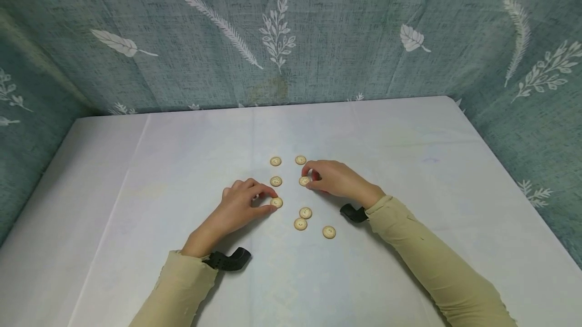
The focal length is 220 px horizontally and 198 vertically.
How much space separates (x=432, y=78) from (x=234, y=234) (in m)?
0.638

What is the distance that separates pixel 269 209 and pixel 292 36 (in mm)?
404

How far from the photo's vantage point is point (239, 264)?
35.5 cm

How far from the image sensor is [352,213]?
0.400 metres

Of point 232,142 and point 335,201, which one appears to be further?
point 232,142

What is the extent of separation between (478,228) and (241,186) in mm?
459

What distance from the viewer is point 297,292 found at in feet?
1.165

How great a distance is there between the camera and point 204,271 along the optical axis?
31.8 cm

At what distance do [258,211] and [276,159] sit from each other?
0.478ft

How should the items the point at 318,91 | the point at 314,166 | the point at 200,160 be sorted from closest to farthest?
the point at 314,166, the point at 200,160, the point at 318,91

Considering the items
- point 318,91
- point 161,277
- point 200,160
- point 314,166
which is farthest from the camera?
point 318,91

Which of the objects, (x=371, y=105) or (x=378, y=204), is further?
(x=371, y=105)

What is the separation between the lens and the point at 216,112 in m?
0.570

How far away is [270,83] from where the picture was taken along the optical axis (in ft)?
1.793

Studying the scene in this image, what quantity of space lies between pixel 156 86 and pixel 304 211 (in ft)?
1.590

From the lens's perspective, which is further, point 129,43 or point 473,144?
point 473,144

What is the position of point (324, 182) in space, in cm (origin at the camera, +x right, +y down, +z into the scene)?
(4.8, 3.7, 40.0)

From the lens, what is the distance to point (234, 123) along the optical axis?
0.543 m

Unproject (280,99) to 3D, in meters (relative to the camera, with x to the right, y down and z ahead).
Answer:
(-0.047, -0.189, 0.584)

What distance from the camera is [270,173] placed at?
471 millimetres

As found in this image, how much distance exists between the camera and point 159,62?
492 millimetres

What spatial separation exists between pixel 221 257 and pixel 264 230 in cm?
8.8

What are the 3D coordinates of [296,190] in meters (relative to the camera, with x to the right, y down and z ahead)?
(-0.003, 0.062, 0.453)
